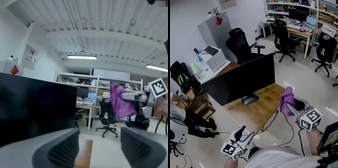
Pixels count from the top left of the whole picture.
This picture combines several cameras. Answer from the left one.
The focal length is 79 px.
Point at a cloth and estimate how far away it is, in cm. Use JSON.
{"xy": [122, 101], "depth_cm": 30.4}
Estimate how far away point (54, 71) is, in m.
3.09
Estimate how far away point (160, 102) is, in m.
0.26
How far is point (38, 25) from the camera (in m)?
1.53
